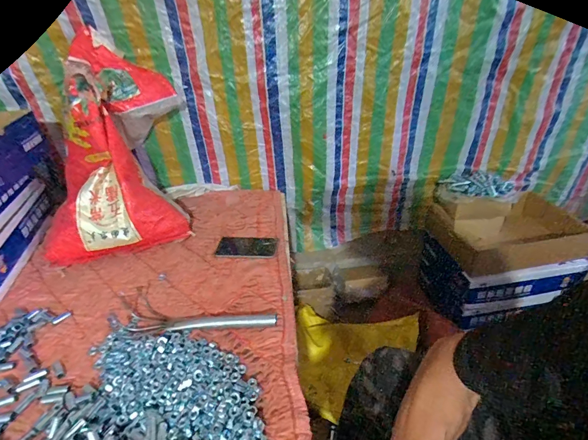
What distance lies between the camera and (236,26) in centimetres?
74.5

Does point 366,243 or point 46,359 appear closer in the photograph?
point 46,359

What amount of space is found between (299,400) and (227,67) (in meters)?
0.741

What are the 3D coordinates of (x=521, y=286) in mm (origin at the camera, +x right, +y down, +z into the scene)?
(701, 206, 1018)

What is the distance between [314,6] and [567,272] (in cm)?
104.6

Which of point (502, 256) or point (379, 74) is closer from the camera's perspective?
point (379, 74)

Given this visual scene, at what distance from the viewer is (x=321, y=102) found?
0.877 metres

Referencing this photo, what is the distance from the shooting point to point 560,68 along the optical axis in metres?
1.080

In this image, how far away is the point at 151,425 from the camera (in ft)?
1.532

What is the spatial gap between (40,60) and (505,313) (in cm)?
147.1

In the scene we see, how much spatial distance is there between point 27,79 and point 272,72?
58.7cm

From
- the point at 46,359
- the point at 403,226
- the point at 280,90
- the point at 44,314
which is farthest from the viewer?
the point at 403,226

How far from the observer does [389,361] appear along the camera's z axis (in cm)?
47.6

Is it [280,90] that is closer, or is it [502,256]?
[280,90]

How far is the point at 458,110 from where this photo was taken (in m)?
0.976

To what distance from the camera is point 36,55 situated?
0.764 meters

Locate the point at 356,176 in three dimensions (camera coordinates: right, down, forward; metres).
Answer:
(0.199, -0.140, 1.055)

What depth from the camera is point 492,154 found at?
119.5cm

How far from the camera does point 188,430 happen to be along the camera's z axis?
0.470m

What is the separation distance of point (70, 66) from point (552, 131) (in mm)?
1395

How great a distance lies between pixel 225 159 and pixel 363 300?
2.364 ft

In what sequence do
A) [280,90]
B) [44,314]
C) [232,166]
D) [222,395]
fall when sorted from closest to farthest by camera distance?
[222,395]
[44,314]
[280,90]
[232,166]

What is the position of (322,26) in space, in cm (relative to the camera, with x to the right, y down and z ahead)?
(6.4, -43.2, 73.6)
